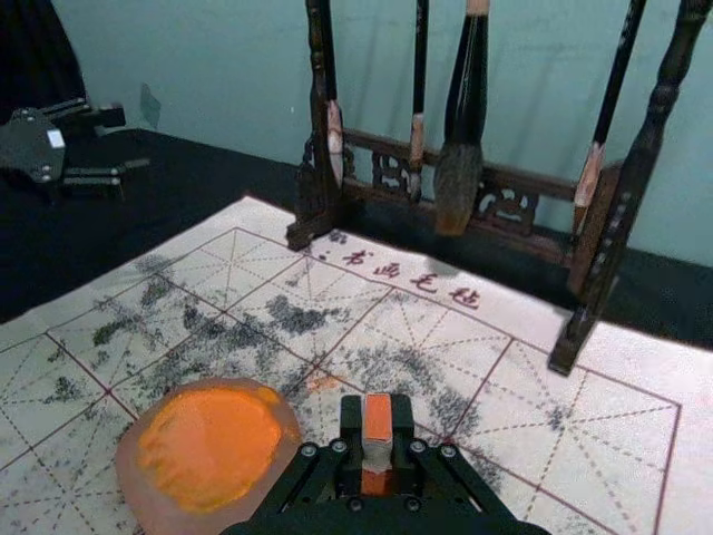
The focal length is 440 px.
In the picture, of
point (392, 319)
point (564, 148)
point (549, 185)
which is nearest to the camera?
point (549, 185)

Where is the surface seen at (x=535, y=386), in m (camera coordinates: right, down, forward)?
(0.114, 0.074, 0.273)

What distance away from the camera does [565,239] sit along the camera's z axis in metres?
0.404

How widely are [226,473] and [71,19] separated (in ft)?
2.825

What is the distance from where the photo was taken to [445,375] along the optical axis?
0.936 ft

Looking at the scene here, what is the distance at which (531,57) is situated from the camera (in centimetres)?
36.7

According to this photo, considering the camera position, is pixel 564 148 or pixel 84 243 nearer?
pixel 564 148

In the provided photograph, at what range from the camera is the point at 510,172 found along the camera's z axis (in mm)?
292

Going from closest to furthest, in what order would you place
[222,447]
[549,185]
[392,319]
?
1. [222,447]
2. [549,185]
3. [392,319]

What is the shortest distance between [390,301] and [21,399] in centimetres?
26.3

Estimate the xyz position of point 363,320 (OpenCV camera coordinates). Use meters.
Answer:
(0.007, 0.040, 0.330)

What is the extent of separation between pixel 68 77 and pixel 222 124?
1.262ft

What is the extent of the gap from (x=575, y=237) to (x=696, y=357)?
112 mm

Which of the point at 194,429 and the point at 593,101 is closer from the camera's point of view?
the point at 194,429

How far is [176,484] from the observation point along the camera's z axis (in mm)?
219

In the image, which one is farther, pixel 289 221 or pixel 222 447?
pixel 289 221

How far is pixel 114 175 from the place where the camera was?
12.31 inches

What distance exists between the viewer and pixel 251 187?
541mm

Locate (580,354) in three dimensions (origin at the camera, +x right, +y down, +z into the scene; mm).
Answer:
(152, 58, 292)

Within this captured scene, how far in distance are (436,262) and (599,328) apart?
0.447 feet

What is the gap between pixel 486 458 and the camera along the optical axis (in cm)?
23.7

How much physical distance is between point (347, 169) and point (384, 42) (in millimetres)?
141

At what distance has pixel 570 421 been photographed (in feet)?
0.826
